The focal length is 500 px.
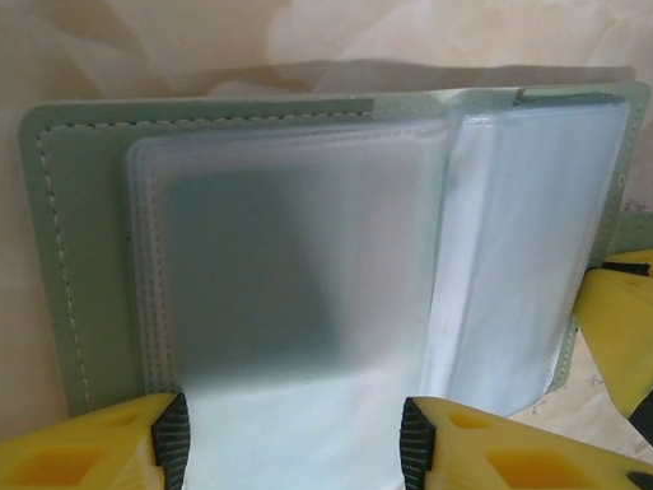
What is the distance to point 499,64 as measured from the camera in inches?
4.62

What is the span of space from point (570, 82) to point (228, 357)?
4.39 inches

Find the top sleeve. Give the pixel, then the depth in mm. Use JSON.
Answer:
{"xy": [293, 455], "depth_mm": 111}

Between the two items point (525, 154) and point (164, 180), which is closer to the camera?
point (164, 180)

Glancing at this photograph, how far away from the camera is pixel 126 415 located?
0.079 m

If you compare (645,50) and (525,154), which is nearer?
(525,154)

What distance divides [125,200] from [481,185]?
0.250 feet

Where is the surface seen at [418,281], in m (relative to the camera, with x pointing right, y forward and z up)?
(0.020, 0.113, -0.008)

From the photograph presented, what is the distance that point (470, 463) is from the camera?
67 millimetres

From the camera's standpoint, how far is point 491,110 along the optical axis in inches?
4.34

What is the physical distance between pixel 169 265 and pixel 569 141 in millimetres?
103

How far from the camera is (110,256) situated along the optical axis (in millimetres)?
80

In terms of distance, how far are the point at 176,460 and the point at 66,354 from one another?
2.6cm

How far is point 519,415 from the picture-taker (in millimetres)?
184

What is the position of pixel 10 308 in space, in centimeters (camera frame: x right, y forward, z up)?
(-5.0, 7.6, -1.0)

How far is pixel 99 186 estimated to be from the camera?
0.247 feet

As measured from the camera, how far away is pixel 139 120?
0.075 m

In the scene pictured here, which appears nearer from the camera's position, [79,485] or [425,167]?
[79,485]
